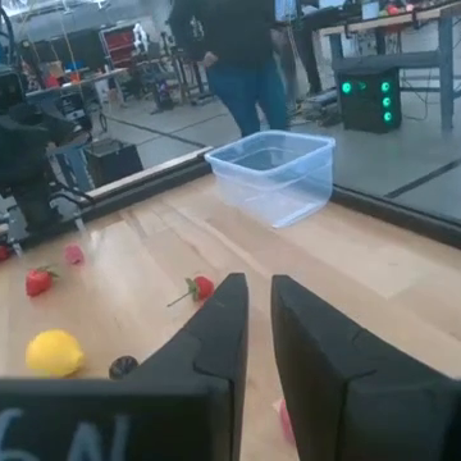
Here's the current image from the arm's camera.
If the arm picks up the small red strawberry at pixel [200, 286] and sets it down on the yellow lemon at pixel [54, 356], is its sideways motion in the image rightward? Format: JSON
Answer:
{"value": "no"}
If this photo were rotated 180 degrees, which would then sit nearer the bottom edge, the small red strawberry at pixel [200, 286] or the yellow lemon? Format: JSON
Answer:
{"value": "the small red strawberry"}
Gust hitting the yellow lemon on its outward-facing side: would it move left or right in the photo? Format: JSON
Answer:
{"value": "right"}
